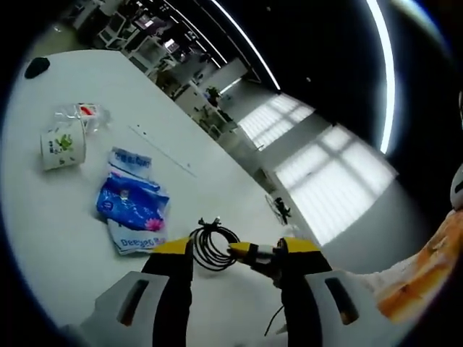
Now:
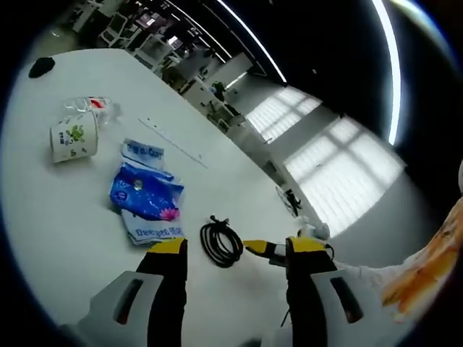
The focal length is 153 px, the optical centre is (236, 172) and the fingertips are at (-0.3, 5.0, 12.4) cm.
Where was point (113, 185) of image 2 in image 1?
[99, 194]
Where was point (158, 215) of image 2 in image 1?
[143, 225]
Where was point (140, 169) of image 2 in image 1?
[127, 179]
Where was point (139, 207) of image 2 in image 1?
[125, 217]
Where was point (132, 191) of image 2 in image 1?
[118, 201]
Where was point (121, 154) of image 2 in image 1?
[108, 162]
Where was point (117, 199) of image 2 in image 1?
[103, 209]
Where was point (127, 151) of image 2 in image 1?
[115, 159]
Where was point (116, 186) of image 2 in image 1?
[103, 196]
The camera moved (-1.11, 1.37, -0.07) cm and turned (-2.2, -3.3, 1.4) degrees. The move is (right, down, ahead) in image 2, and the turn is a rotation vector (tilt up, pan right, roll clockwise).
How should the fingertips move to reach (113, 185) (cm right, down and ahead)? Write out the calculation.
In image 1: (99, 194)
Lens distortion: too large to triangulate
Depth by eye ≈ 17.3 cm
Right of the camera ≈ -18.5 cm
Down from the camera ≈ 2.0 cm
Offset = (right, down, depth) − fingertips = (-18.5, 2.0, 17.3) − (-0.3, 5.0, 12.4) = (-18.2, -3.0, 4.9) cm
Between the fingers? no
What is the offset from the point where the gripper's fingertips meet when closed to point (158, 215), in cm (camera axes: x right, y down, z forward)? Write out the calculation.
In image 1: (143, 225)
Lens distortion: too large to triangulate
Depth by eye ≈ 22.5 cm
Right of the camera ≈ -13.0 cm
Down from the camera ≈ 7.3 cm
Offset = (right, down, depth) − fingertips = (-13.0, 7.3, 22.5) − (-0.3, 5.0, 12.4) = (-12.7, 2.3, 10.1) cm
Between the fingers? no
